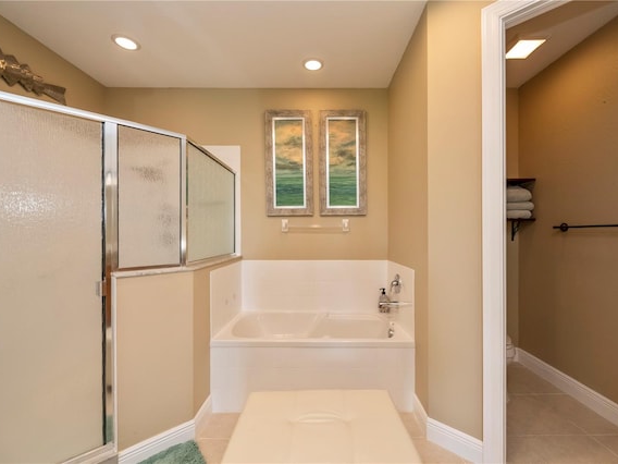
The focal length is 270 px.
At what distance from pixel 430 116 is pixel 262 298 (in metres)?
2.05

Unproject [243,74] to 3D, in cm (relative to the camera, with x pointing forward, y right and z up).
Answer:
(236, -57, 137)

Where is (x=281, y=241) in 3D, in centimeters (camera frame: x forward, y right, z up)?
(263, -26, -9)

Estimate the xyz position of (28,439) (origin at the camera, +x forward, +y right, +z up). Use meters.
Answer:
(1.24, -1.25, -0.93)

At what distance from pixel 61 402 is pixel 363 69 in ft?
9.43

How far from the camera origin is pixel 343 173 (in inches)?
101

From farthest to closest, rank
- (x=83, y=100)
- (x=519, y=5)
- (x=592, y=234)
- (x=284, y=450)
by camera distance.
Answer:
(x=83, y=100) > (x=592, y=234) > (x=519, y=5) > (x=284, y=450)

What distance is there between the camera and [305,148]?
258 cm

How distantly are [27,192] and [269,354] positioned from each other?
1.55 metres

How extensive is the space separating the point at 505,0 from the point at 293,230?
2.07 metres

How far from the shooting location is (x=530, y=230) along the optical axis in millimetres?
2359

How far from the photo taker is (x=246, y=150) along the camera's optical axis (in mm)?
2619

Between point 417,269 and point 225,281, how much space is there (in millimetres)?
1461

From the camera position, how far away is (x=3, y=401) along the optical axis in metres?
1.20

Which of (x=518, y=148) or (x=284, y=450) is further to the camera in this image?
(x=518, y=148)

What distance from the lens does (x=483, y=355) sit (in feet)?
4.58

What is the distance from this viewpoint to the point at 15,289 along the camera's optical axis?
3.99ft

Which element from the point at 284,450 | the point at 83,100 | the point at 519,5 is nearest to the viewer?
the point at 284,450

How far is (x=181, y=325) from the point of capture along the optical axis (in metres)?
1.62

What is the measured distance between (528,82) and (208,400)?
12.1 ft

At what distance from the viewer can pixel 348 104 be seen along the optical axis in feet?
8.40

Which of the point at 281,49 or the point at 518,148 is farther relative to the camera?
the point at 518,148

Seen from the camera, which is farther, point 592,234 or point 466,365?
point 592,234
